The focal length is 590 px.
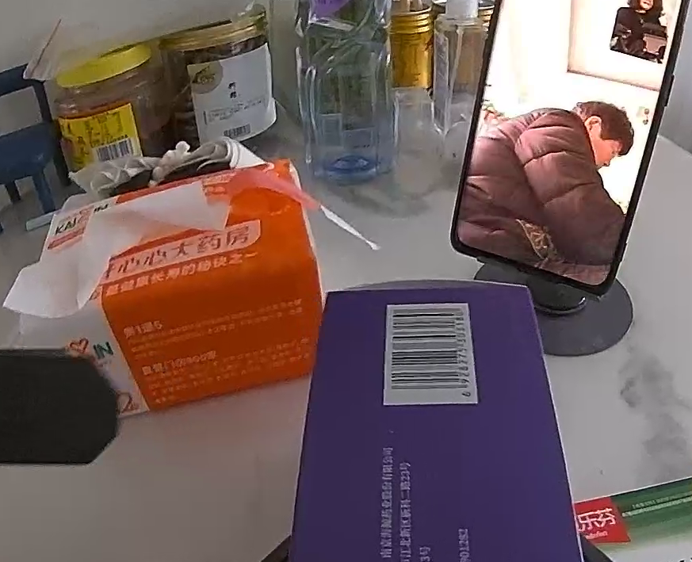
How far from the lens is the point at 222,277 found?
0.755 feet

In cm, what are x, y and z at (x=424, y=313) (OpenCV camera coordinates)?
(2.0, 0.8, 15.1)

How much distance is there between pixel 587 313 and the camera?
0.294 m

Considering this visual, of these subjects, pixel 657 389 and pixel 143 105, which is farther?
pixel 143 105

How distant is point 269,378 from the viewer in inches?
10.46

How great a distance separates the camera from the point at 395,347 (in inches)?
5.57

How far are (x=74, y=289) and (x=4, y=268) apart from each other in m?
0.210

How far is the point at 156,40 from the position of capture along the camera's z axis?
1.317ft

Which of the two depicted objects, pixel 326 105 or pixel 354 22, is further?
pixel 326 105

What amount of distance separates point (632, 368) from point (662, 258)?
10.9 cm

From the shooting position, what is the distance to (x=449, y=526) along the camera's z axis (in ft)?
0.333

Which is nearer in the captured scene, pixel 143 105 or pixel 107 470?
pixel 107 470

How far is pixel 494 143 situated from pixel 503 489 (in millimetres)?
173

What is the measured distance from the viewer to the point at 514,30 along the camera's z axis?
22.4cm

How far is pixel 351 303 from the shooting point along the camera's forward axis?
15.7cm

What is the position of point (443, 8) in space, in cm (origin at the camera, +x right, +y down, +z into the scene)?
(6.9, -22.5, 44.3)

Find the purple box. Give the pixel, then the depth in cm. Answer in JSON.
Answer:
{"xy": [433, 491], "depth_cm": 10.8}

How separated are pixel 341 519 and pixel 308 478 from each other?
0.012m
